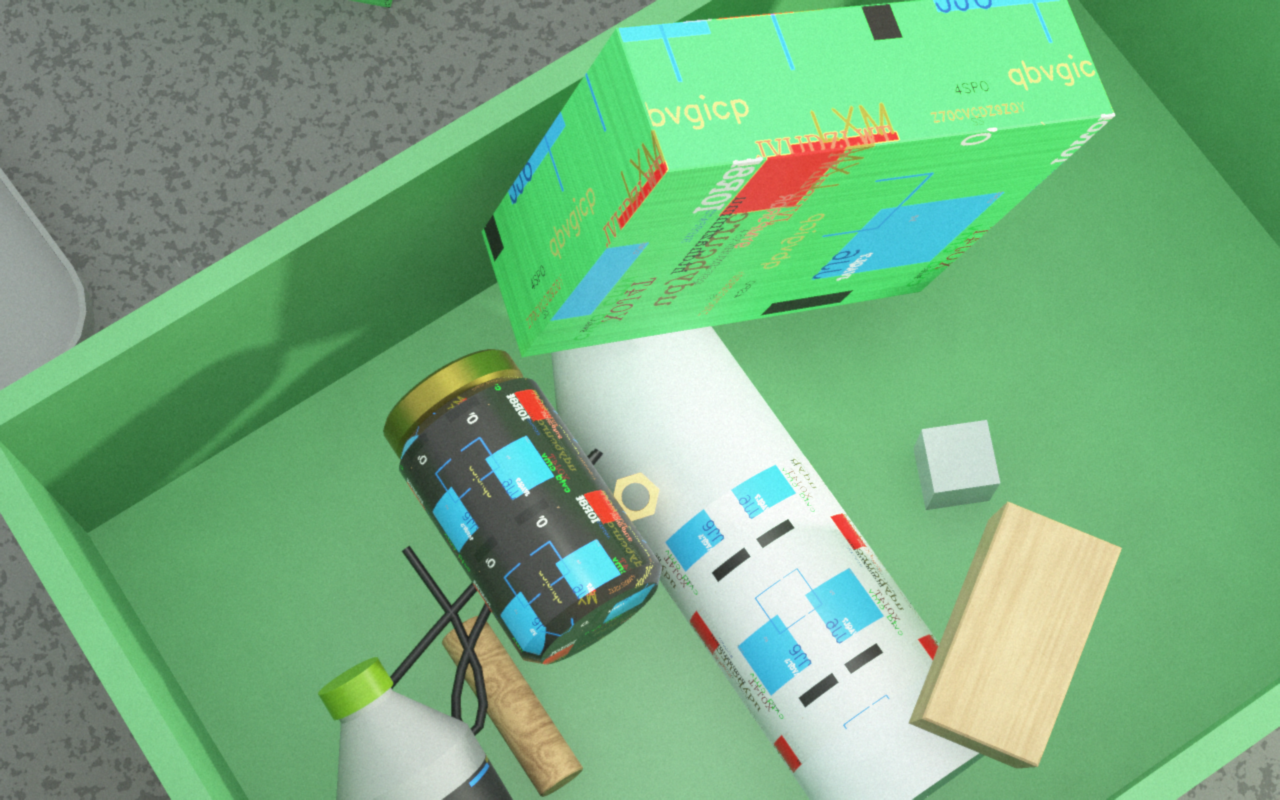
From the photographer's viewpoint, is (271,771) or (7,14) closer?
(271,771)

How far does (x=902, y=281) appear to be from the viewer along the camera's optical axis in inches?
40.25

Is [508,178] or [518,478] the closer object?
[518,478]

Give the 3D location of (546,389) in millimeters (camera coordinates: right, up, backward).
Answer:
(-46, 5, -1065)

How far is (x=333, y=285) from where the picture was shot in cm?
96.4

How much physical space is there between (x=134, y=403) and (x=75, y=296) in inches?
6.18

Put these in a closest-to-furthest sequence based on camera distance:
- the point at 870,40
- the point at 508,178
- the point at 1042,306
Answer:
1. the point at 870,40
2. the point at 508,178
3. the point at 1042,306

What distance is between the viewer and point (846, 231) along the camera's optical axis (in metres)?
0.931

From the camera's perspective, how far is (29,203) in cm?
109.7

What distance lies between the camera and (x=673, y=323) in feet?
3.196

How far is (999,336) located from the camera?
107.5cm

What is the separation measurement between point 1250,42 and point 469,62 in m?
0.391

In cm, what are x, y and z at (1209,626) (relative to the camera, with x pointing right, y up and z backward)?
(27.2, -10.8, -103.0)

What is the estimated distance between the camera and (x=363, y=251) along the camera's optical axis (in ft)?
3.123

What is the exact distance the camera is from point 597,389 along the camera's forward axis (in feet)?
3.215

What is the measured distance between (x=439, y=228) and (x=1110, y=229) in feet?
1.143

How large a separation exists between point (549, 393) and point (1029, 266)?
25.0cm
